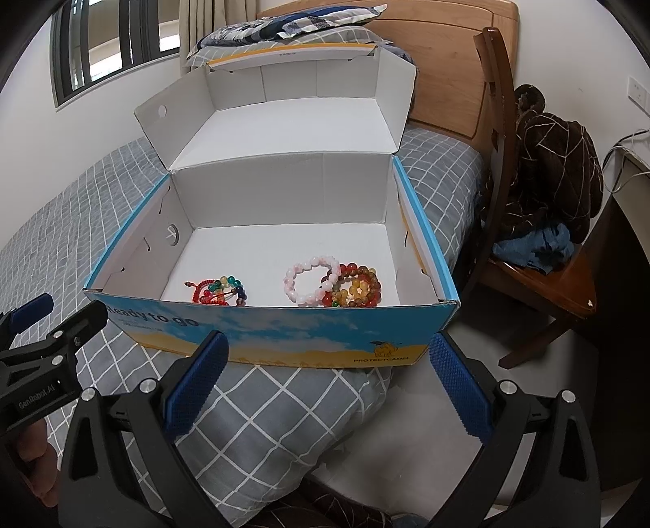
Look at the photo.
The z-distance from the camera to pixel (165, 254) is 12.1 inches.
Of pixel (464, 116) and pixel (294, 223), the one with the larger depth is pixel (464, 116).
Depth-wise, of pixel (204, 128) and pixel (291, 467), the nearer is pixel (291, 467).
From where the picture was taken, pixel (135, 216) is about 9.4 inches away.
The actual distance between pixel (165, 254) and pixel (135, 216) is close to 3.3 inches.
Pixel (274, 73) lies at roughly 14.6 inches from the camera.
